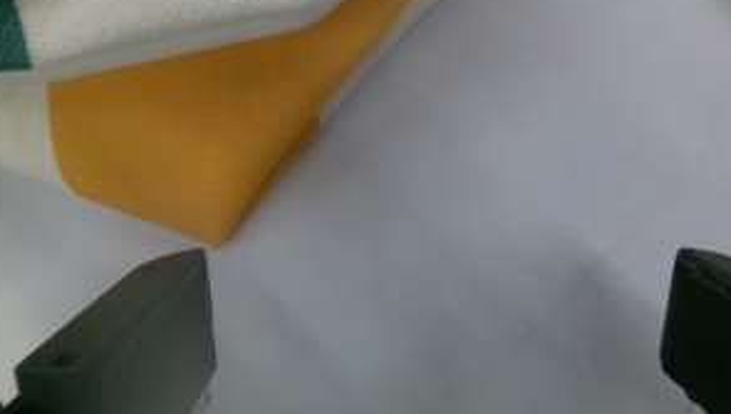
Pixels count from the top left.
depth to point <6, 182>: 14.8cm
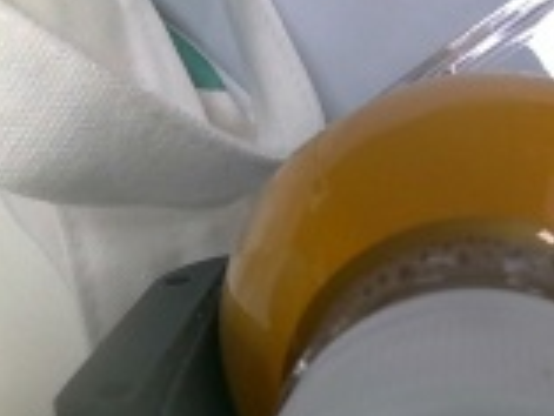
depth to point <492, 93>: 8.2cm
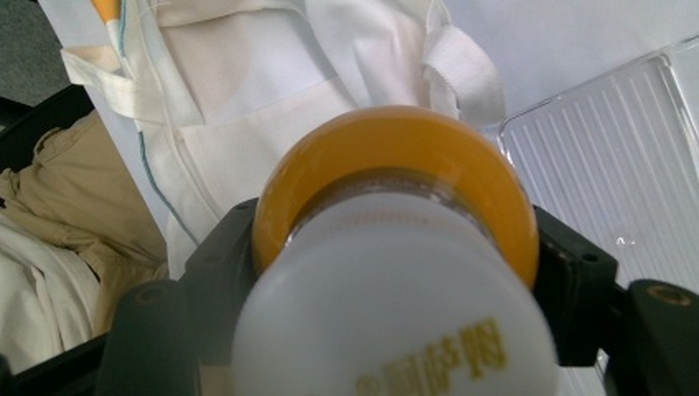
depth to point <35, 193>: 42.0cm
